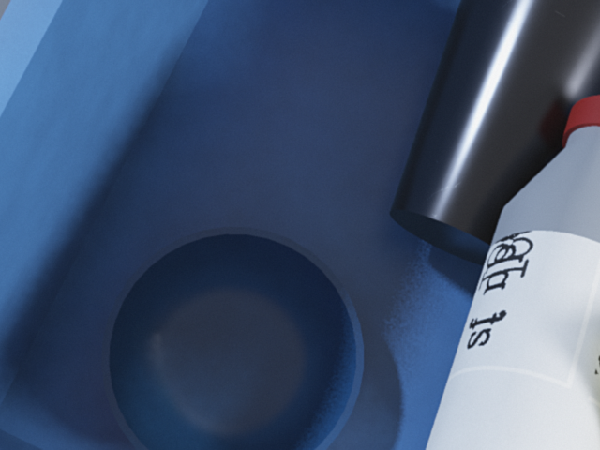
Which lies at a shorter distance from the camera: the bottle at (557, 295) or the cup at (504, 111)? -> the bottle
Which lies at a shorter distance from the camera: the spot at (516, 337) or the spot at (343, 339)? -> the spot at (516, 337)
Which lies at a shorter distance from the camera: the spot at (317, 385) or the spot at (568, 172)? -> the spot at (568, 172)
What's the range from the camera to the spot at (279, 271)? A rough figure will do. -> 49 centimeters
